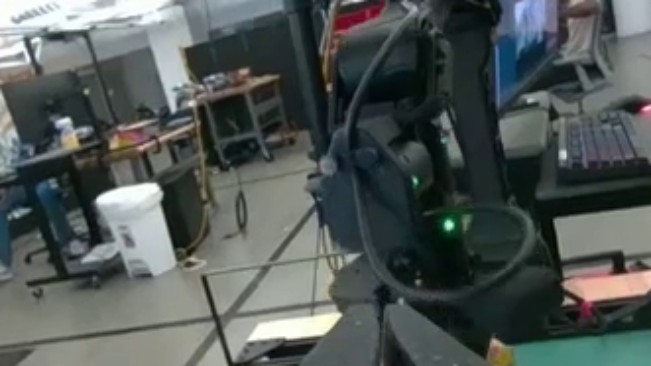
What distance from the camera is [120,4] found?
5.25m

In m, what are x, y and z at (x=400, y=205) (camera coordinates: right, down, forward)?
(0.046, 0.015, 0.398)

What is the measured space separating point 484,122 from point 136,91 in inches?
194.02

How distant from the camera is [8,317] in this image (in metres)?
4.09

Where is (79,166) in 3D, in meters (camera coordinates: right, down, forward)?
(-1.670, -0.109, 4.323)

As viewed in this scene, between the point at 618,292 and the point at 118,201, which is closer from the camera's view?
the point at 618,292

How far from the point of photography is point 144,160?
4684 millimetres

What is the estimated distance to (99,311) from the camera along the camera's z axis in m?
3.78

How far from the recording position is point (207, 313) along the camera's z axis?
3396mm

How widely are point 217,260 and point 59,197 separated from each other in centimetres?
128.1

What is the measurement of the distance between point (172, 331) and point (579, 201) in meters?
2.62

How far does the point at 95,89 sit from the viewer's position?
5.16 meters

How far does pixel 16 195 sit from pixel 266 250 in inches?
74.50

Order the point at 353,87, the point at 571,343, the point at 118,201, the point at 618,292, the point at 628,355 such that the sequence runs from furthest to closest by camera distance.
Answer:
the point at 118,201
the point at 618,292
the point at 571,343
the point at 628,355
the point at 353,87

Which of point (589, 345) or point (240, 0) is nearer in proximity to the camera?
point (589, 345)

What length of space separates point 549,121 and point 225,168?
4.47 m

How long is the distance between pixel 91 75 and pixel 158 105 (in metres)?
0.56

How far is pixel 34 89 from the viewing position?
14.208 feet

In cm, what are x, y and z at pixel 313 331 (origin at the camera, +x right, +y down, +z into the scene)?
(-1.7, 21.3, 90.0)

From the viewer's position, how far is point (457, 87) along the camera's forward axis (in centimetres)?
68.8

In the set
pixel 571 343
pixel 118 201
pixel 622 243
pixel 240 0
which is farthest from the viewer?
pixel 240 0

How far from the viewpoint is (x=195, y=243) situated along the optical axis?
4456 mm

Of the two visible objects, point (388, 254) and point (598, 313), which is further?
point (598, 313)
